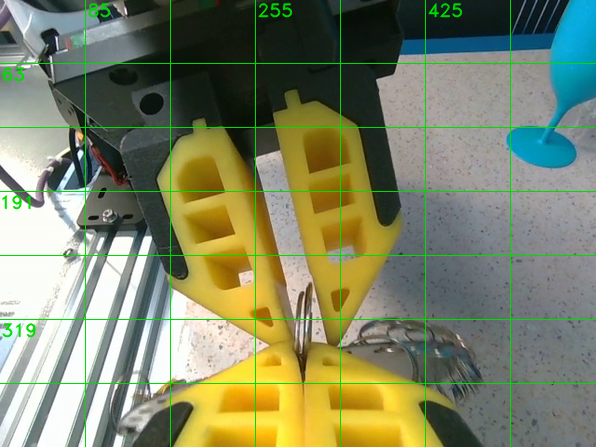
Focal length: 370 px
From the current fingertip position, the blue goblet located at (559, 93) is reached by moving 26.1 centimetres right, 3.2 centimetres up and 32.1 centimetres forward.
